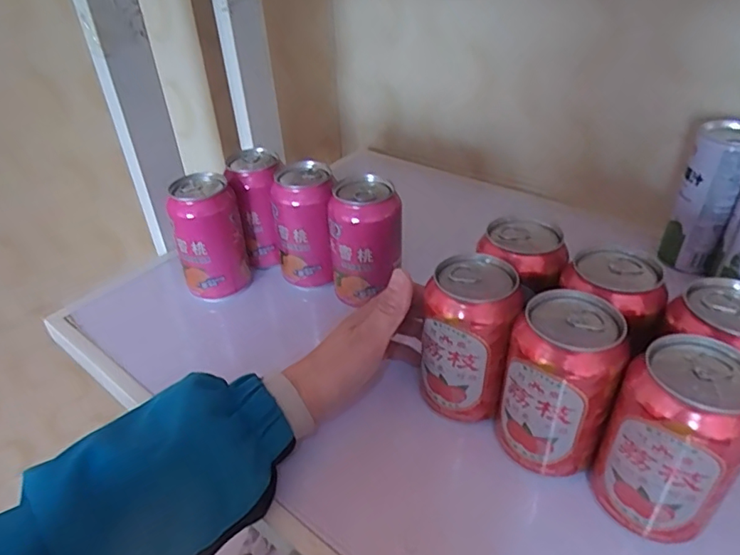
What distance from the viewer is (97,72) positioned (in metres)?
0.477

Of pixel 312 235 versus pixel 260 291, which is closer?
pixel 312 235

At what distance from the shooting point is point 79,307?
0.518 meters

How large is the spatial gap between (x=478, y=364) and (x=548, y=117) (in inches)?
15.30

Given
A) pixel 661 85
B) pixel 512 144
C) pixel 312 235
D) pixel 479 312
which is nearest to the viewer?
pixel 479 312

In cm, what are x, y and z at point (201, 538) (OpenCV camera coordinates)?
(-9.9, 15.3, 30.8)

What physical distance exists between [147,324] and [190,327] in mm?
50

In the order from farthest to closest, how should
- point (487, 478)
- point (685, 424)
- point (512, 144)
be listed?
point (512, 144) → point (487, 478) → point (685, 424)

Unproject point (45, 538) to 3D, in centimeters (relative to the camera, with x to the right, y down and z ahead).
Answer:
(-17.6, 14.2, 28.0)

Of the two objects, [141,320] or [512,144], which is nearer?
[141,320]

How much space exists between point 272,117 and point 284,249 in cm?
21.8

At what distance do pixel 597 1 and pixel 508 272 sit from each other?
38.2 cm

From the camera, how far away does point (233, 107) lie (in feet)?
2.014

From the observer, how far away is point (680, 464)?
28.6 cm

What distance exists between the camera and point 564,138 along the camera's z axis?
63.1cm

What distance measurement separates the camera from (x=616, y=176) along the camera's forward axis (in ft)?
1.997

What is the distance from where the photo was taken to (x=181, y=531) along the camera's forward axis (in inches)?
11.93

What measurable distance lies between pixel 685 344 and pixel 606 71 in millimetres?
390

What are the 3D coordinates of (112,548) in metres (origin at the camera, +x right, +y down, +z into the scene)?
(-0.143, 0.151, 0.289)

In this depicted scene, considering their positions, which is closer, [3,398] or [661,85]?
[661,85]

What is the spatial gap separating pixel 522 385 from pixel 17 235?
701 millimetres

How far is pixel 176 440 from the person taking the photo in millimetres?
306

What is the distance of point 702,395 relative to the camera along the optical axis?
277 millimetres
